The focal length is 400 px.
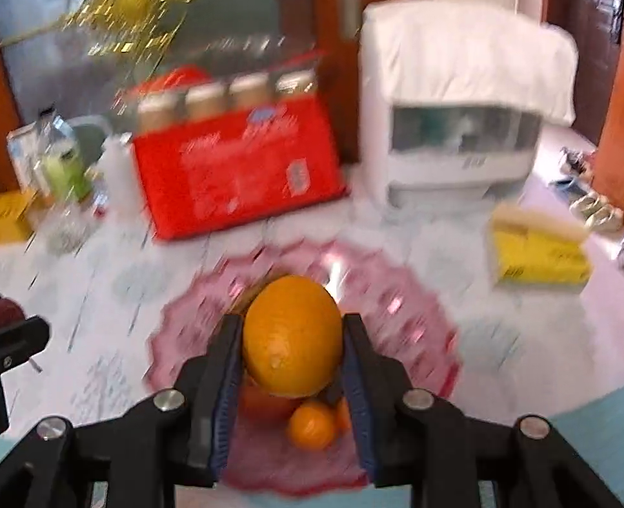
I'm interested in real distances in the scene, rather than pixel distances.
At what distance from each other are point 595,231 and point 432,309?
1907mm

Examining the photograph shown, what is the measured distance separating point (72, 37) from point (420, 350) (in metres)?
0.72

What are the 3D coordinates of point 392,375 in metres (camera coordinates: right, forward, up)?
(0.020, 0.094, -0.030)

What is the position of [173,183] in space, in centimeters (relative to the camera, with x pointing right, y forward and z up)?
(-18.6, 50.0, 9.3)

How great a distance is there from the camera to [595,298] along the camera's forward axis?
0.43 meters

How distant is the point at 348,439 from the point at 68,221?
0.50 meters

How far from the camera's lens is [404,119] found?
0.46m

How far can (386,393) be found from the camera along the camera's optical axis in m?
0.09

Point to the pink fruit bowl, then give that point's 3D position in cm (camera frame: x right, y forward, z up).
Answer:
[425,332], at (10.8, 36.0, -7.5)

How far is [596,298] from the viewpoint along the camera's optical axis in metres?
0.43

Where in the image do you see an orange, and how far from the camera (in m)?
(291, 335), 0.106 m

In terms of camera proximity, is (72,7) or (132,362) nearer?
(132,362)

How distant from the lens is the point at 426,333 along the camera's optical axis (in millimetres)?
359

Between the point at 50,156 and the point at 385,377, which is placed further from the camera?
the point at 50,156

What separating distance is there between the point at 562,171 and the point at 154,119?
7.592 feet

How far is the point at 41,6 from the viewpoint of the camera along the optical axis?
47.2 centimetres

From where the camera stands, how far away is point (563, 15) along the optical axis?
2.27m

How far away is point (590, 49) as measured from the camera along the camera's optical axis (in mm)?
2073
